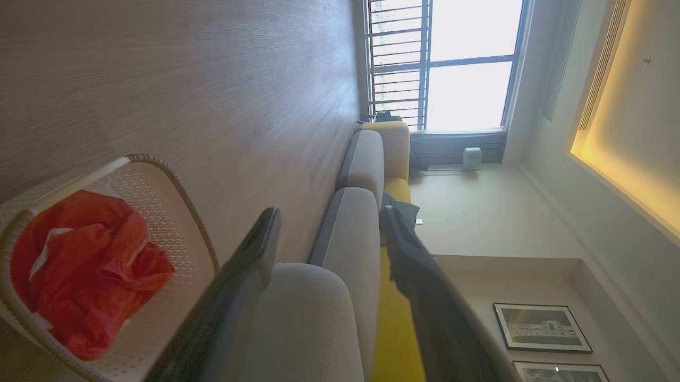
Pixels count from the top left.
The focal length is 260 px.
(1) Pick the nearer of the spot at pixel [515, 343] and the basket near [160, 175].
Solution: the basket near [160, 175]
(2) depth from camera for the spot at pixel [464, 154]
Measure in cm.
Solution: around 357.8 cm
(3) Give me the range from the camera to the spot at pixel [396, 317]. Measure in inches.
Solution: around 62.8 in
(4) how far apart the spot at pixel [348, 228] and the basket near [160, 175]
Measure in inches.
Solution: around 48.5 in
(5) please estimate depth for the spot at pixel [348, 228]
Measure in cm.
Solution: around 154.0 cm
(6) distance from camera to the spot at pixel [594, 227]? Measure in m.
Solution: around 2.329 m
